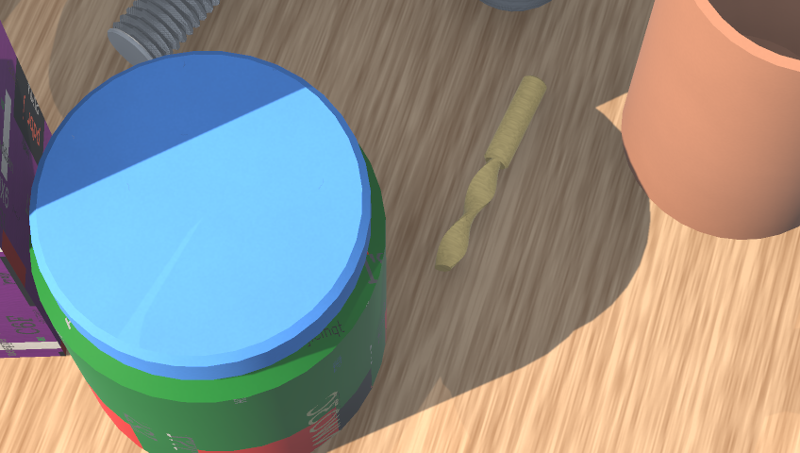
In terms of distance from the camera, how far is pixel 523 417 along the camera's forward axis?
490 mm

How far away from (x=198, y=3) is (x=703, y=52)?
0.166 meters

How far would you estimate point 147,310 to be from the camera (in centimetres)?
39.5

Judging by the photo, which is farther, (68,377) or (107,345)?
(68,377)

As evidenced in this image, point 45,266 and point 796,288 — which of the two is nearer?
point 45,266

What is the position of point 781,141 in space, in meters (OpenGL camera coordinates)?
(0.100, 0.022, -0.444)

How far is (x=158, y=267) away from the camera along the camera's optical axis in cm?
39.9

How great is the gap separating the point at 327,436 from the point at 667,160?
0.408ft

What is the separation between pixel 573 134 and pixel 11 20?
18.0cm

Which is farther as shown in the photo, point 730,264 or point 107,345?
point 730,264

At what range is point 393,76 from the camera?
0.530m

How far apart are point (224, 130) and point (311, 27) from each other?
131mm

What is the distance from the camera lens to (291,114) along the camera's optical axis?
1.356ft

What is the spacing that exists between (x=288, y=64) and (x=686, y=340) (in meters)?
0.149

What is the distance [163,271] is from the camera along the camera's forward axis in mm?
398

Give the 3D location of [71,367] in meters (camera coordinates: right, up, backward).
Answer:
(-0.096, -0.041, -0.495)

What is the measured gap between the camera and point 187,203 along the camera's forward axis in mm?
405

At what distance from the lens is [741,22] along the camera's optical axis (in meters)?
0.524

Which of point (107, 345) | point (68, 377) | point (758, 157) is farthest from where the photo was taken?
point (68, 377)

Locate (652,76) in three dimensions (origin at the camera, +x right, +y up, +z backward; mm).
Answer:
(69, 41, -468)

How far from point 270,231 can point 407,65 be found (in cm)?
14.3

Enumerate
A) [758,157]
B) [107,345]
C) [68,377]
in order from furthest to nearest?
1. [68,377]
2. [758,157]
3. [107,345]

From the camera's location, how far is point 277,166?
408 mm
